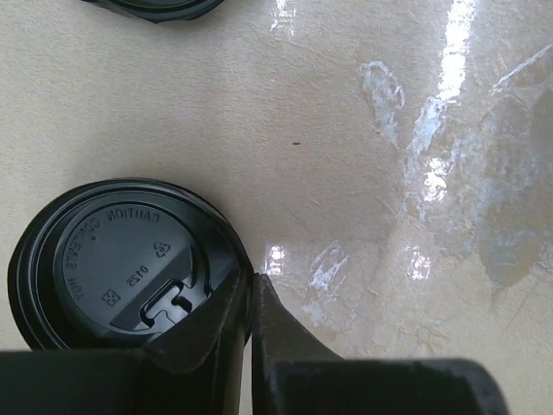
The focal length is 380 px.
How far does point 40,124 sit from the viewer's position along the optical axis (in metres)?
0.156

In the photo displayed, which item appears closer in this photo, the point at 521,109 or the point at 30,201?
the point at 521,109

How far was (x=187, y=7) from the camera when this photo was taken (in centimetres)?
12.7

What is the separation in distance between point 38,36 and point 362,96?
5.00 inches

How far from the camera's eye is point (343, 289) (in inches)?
6.86

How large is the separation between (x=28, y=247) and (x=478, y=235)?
0.589 feet

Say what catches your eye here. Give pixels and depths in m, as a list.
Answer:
- black lid [119,266]: 0.151 m

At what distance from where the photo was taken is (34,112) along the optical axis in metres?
0.155

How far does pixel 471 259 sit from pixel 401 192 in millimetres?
45

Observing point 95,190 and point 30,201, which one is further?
point 30,201

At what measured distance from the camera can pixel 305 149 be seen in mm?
153

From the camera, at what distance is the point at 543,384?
0.186 metres

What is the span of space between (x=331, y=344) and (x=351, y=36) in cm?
13.8

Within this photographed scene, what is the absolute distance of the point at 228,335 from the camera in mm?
84

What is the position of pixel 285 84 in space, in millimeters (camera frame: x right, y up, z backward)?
(3, 47, -145)

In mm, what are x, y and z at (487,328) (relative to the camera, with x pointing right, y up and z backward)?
(99, -57, -177)

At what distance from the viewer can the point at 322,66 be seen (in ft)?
0.468
